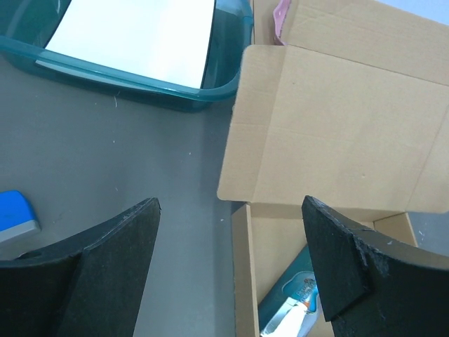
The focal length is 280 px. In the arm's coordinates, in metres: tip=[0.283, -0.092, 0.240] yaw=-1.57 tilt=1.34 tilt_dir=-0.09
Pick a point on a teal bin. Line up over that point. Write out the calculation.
Teal bin: at (29, 21)
Going straight down, the gripper lands at: (171, 258)
Error right in the image ≈ -0.234 m
Error up in the image ≈ 0.307 m
Image right, in the arm's axes = (cos(yaw), sin(yaw)) = (cos(-1.57), sin(-1.57)) = (0.001, -1.000)
Image up, in the arm's axes = (-sin(yaw), cos(yaw)) = (1.000, 0.001)
Move = error right × image right + error up × image up = -0.234 × (0.001, -1.000) + 0.307 × (1.000, 0.001) = (0.307, 0.234) m
Target = tip + move = (0.283, -0.092) + (0.307, 0.234) = (0.590, 0.142) m
Distance to move = √(0.307² + 0.234²) = 0.386 m
Lined up before the move (within 0.02 m)? 0.386 ≥ 0.02, so no
